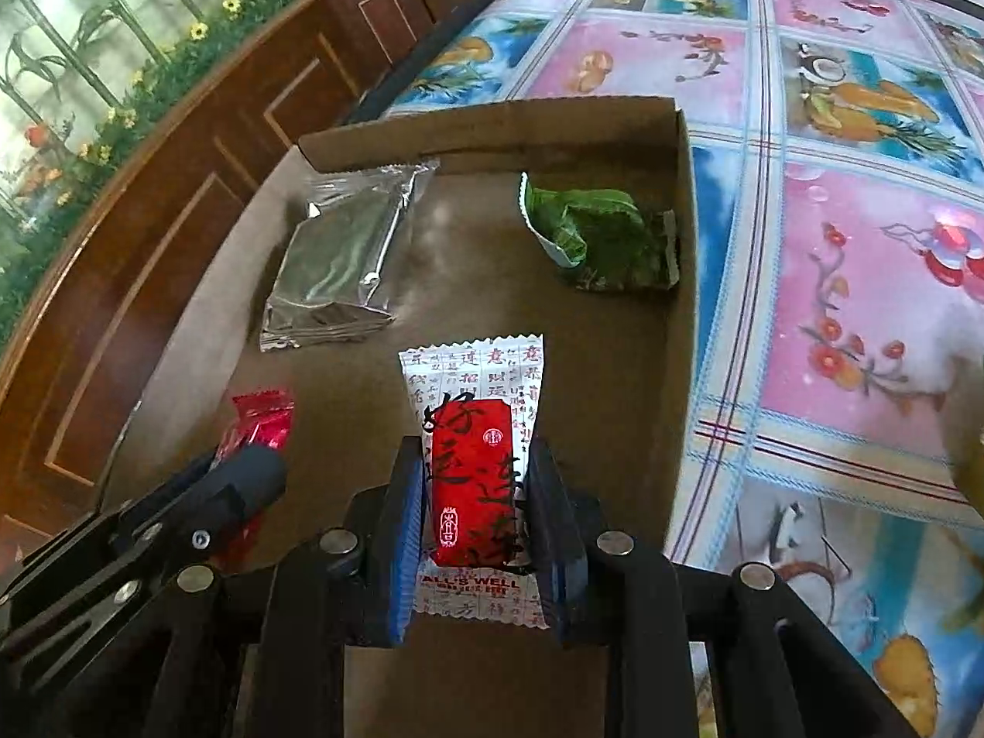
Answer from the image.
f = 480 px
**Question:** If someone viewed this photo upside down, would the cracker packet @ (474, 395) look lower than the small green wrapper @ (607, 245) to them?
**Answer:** no

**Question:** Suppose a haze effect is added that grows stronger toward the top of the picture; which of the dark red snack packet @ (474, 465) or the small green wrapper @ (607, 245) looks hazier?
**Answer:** the small green wrapper

